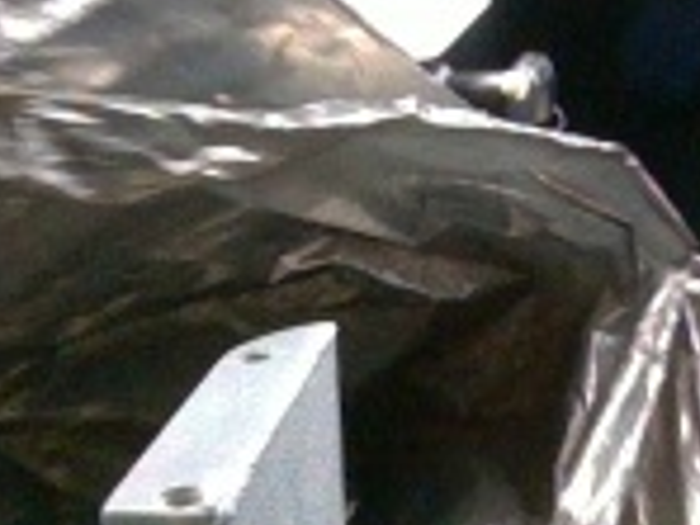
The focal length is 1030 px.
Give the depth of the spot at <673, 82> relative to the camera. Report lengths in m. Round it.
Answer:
1.2
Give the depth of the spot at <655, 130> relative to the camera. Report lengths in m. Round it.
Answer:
1.3
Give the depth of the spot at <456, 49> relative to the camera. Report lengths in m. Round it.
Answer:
0.3
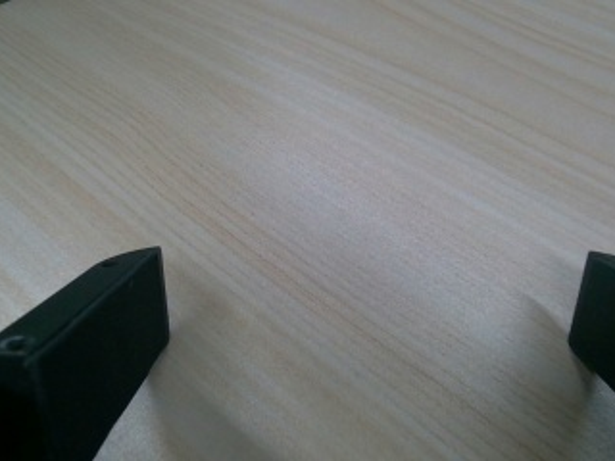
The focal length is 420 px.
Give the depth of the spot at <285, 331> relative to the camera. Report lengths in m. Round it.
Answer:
0.1
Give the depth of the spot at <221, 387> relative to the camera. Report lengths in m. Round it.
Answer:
0.1
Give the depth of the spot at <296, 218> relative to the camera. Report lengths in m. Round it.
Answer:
0.1
